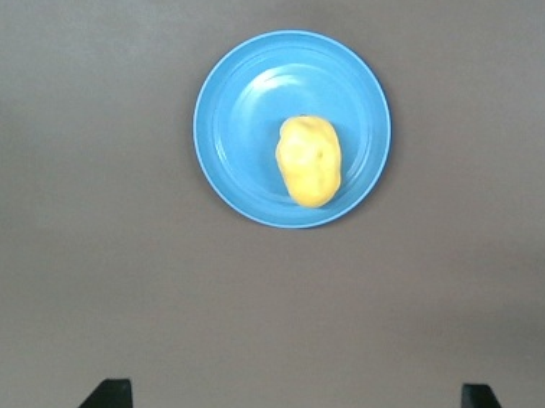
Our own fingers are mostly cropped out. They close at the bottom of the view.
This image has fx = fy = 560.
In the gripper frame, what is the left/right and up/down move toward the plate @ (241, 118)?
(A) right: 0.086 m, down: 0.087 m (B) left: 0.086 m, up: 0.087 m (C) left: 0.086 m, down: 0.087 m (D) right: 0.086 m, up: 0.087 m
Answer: (B) left: 0.086 m, up: 0.087 m
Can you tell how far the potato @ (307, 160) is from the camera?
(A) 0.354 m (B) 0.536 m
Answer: (B) 0.536 m
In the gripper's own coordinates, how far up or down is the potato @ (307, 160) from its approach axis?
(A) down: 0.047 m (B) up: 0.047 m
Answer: (B) up: 0.047 m
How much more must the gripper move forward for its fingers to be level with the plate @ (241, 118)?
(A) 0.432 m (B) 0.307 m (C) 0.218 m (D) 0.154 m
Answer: (A) 0.432 m
